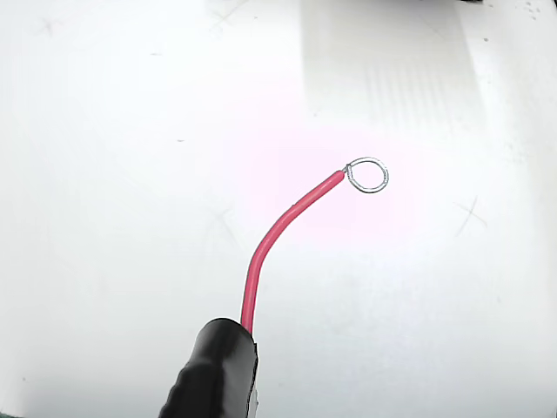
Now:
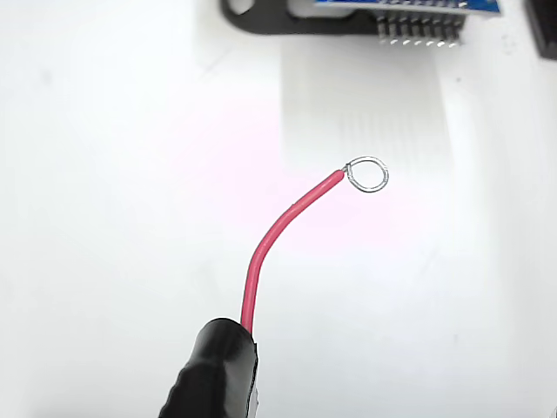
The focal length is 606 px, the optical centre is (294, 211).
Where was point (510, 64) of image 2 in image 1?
[536, 29]
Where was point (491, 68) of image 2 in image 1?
[518, 31]
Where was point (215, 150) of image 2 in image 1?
[229, 102]
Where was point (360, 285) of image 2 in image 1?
[391, 248]
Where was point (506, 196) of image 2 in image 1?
[540, 159]
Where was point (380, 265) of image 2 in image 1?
[412, 227]
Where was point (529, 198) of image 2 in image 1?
out of view
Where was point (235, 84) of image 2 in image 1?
[251, 36]
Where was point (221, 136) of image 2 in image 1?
[236, 88]
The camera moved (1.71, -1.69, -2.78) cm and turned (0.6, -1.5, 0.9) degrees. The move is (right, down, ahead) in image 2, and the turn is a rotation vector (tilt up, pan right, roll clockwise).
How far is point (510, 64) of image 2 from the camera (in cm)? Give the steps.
In image 1: (536, 29)
Lens distortion: too large to triangulate
Depth ≈ 33.6 cm
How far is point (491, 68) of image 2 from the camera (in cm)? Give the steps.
In image 1: (518, 31)
Lens distortion: too large to triangulate
Depth ≈ 33.5 cm
